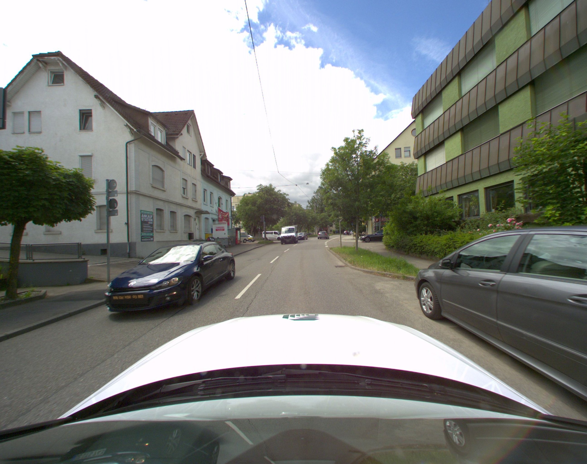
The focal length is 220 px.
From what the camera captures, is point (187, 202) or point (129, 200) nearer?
point (129, 200)

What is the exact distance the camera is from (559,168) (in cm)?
483

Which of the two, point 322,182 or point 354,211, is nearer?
point 354,211

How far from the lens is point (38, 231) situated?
44.0 ft

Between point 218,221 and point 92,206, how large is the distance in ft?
66.9

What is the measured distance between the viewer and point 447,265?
11.1 ft

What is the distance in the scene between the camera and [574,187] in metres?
4.91

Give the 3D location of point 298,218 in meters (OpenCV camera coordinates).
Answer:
(0.27, -2.83, 53.85)

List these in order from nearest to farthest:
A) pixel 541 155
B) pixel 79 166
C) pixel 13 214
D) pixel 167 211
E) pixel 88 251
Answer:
pixel 541 155 → pixel 13 214 → pixel 79 166 → pixel 88 251 → pixel 167 211

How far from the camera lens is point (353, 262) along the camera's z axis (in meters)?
9.30

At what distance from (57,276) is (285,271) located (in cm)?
832

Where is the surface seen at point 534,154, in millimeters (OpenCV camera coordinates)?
(5359, -1694, 4964)

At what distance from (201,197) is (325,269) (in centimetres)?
1840

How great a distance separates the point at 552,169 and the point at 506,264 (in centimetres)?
487

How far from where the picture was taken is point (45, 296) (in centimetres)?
571

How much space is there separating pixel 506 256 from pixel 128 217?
657 inches

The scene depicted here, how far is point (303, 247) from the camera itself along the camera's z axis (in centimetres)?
2070

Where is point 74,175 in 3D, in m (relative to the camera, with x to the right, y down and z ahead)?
(-6.45, -1.58, 6.34)

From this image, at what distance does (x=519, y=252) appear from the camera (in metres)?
2.44

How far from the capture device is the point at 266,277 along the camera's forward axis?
7267 millimetres

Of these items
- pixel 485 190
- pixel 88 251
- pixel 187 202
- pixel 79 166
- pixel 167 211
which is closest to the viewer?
pixel 79 166

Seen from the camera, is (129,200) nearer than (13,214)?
No

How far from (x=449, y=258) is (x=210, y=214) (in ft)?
80.7
